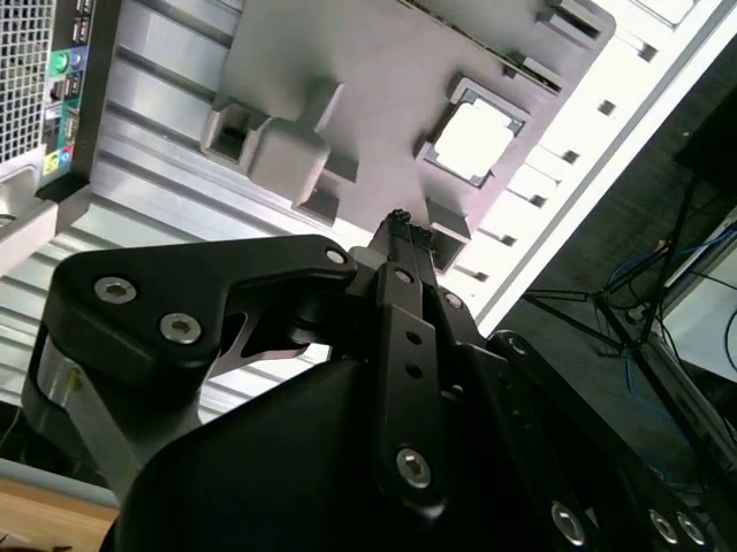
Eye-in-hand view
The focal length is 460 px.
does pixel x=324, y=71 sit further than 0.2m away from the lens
Yes.

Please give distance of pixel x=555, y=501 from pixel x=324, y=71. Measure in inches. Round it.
12in.

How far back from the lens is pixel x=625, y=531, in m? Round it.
0.08m.

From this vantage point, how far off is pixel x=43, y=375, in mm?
79mm.

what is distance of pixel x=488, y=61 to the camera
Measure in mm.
301mm.

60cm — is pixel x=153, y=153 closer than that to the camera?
Yes.

